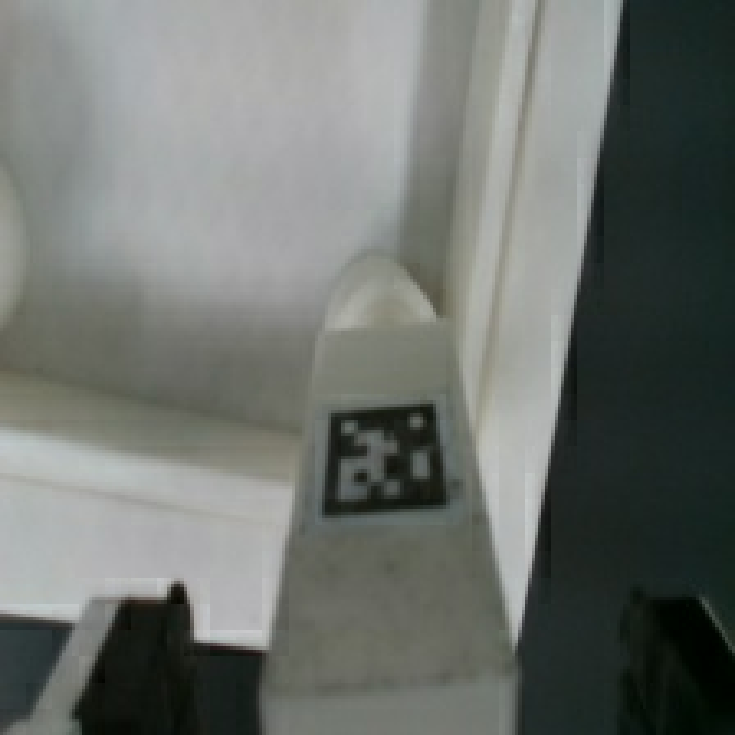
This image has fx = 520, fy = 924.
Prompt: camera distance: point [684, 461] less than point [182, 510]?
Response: no

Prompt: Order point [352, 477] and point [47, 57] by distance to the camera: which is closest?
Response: point [352, 477]

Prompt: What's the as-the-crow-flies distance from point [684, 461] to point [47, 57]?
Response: 8.4 inches

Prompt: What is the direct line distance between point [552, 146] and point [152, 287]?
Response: 4.4 inches

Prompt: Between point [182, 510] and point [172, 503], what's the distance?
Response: 0.1 inches

